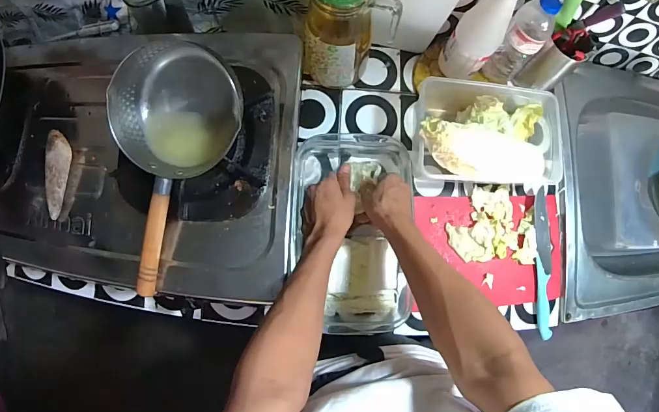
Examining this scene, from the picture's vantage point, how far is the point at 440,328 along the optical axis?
15.53 inches

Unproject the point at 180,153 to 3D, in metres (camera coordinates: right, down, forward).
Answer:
(-0.193, -0.065, 0.493)

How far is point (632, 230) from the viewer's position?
23.76 inches

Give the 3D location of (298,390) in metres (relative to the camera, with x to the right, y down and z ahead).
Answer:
(-0.029, 0.177, 0.355)

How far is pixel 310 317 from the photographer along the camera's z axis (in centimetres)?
42.6

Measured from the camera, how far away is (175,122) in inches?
19.34

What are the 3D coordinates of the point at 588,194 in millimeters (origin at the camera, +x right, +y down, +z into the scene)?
(485, -7, 642)

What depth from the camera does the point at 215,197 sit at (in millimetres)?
501

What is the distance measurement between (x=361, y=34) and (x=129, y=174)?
0.376 metres

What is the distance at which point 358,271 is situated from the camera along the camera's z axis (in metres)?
0.584

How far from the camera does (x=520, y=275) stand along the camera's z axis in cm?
60.6

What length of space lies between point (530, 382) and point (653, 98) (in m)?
0.813

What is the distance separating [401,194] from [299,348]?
0.258 m

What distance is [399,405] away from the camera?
1.224ft

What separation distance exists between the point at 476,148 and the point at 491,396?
1.124ft

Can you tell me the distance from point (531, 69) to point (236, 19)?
1.722 feet

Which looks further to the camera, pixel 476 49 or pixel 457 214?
pixel 457 214

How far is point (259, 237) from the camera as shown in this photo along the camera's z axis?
506 mm

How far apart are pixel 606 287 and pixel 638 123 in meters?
0.328
